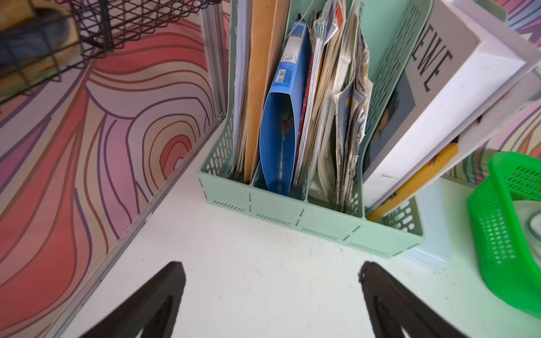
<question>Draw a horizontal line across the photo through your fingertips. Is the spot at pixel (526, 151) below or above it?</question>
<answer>above</answer>
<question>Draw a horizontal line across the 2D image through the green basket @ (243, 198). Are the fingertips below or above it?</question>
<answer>below</answer>
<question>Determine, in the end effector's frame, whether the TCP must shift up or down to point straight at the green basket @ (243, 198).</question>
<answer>down</answer>
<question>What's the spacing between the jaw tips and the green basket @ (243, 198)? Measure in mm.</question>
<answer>201</answer>
